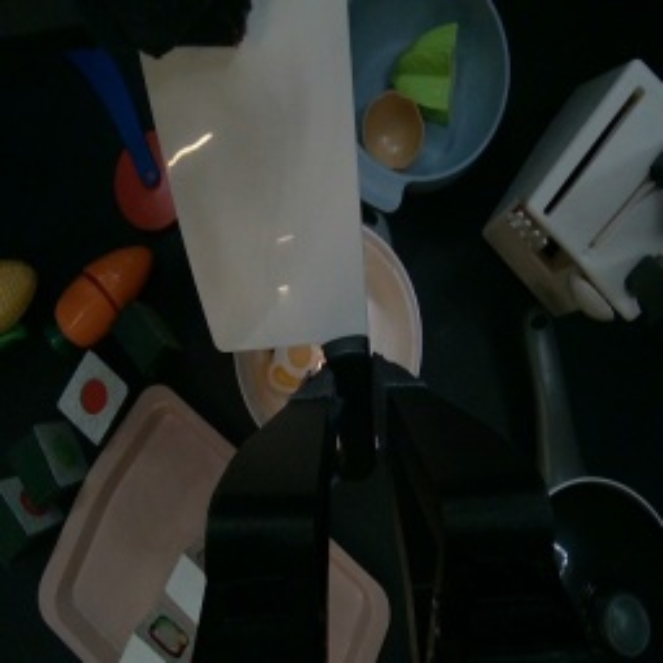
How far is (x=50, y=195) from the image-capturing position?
1.065ft

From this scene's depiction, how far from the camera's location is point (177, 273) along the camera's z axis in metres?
0.313

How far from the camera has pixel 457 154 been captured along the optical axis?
0.302 m

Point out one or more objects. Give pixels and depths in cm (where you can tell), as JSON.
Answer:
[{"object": "toy carrot", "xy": [104, 291], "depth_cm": 28.6}, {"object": "blue bowl", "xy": [493, 130]}, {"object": "white toaster-like box", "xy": [602, 182], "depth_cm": 19.9}]

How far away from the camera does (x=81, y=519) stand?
0.292m

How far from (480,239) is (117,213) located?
11.19 inches

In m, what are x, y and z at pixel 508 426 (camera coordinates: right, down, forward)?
(0.132, 0.052, 0.299)

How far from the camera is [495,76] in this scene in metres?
0.284

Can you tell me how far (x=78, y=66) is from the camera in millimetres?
324

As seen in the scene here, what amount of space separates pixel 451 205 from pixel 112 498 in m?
0.307

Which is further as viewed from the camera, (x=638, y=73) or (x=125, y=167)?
(x=125, y=167)

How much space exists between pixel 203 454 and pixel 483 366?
0.702ft

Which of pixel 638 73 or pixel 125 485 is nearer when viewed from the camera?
pixel 638 73

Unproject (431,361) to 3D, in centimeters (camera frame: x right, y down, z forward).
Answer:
(7.5, 1.6, 30.5)

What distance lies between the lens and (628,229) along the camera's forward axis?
0.200 m

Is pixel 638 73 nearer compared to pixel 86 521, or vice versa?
pixel 638 73

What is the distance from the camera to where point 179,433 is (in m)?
0.304

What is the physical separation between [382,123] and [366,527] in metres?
0.226
